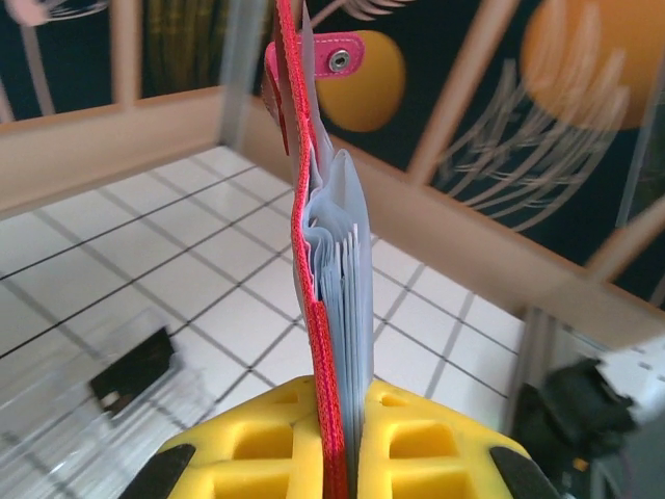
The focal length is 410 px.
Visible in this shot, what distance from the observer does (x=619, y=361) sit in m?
0.425

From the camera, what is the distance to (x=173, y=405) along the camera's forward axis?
1.416 feet

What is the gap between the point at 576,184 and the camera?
2.137 ft

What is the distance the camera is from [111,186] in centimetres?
67.7

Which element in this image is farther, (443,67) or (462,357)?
(443,67)

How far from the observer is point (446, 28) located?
2.126ft

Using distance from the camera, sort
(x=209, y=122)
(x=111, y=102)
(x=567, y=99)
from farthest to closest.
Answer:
(x=209, y=122)
(x=111, y=102)
(x=567, y=99)

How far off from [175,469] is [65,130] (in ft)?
2.302

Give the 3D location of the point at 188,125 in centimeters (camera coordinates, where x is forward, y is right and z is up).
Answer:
(83.1, -28.8, 25.7)

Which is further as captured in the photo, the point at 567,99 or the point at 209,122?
the point at 209,122

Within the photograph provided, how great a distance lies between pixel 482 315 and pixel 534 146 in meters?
0.291

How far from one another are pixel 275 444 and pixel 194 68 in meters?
0.829

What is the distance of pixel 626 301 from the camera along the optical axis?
2.254 ft

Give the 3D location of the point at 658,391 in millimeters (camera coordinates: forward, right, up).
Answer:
(395, 318, -136)

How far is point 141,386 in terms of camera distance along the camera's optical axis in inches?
14.91

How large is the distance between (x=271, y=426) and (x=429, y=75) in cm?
72.3

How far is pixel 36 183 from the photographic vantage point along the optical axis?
612 mm

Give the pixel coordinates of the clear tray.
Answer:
[62, 416]
